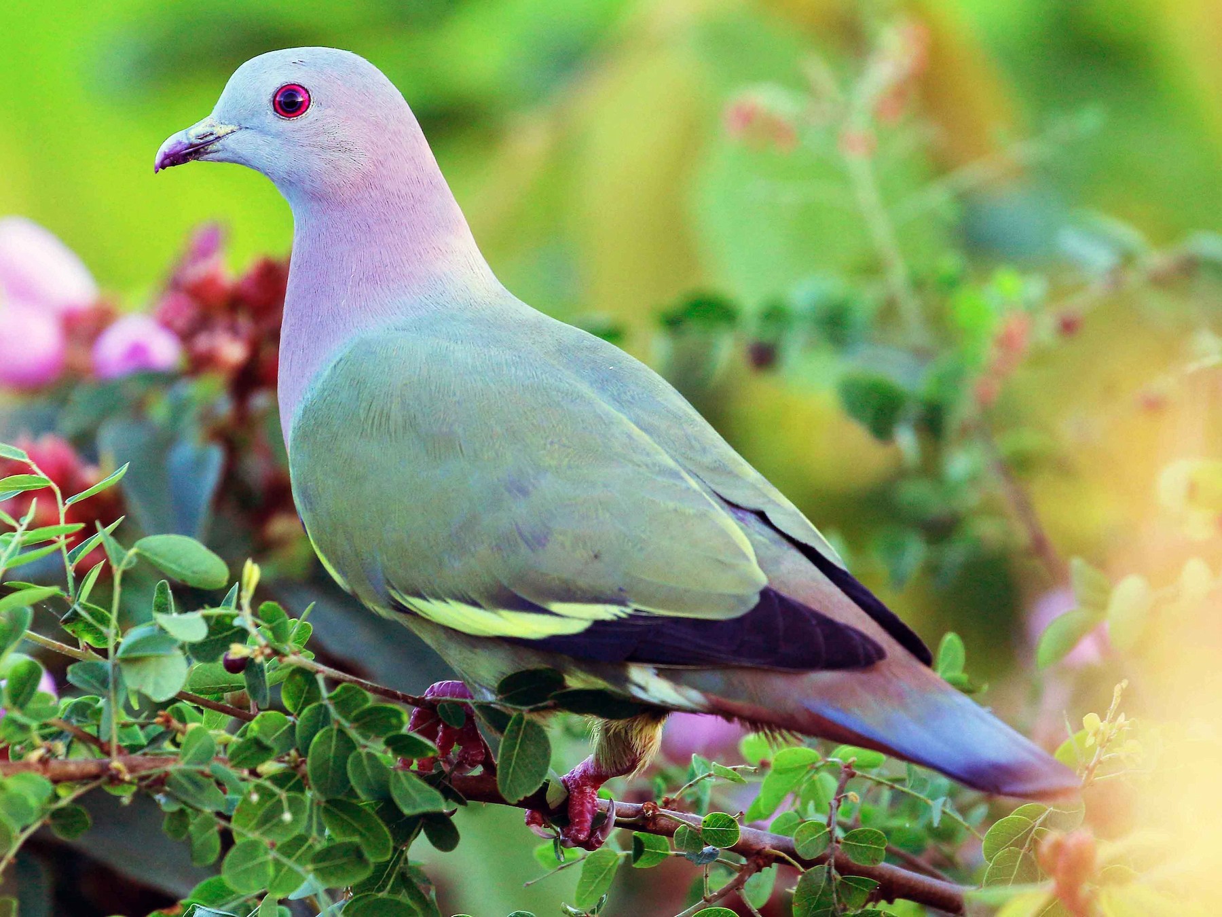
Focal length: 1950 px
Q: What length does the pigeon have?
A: 260 mm end to end.
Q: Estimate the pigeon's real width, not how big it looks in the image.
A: Something like 83 mm.
